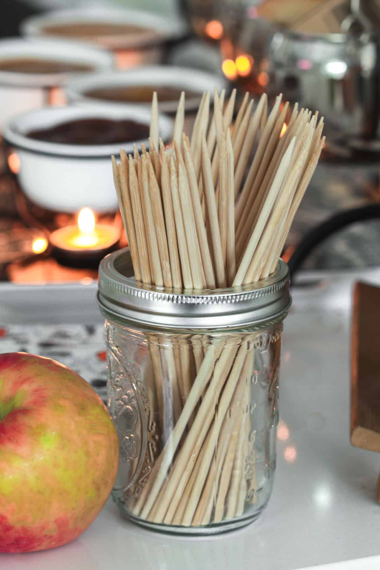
Quick one: the lit tea light candle nearer the lens than the bundle of wooden skewer?
(a) Yes (b) No
Answer: b
Tell me which of the glass mason jar and the dark chocolate sauce in bowl sits nearer to the lens.
(a) the dark chocolate sauce in bowl (b) the glass mason jar
Answer: b
Next: the threaded jar rim or the spot at pixel <45, 118>, which is closer to the camera?
(a) the spot at pixel <45, 118> (b) the threaded jar rim
Answer: b
Say which is more distant from the camera: the spot at pixel <147, 46> or the spot at pixel <298, 172>.
(a) the spot at pixel <147, 46> (b) the spot at pixel <298, 172>
Answer: a
If you measured straight from the threaded jar rim @ <191, 301> to the glass mason jar @ <193, 398> with a ruler, what would you get?
(a) 36 mm (b) 23 mm
Answer: a
Depth estimate for the spot at pixel <186, 381>, please.
(a) 208 mm (b) 392 mm
Answer: b
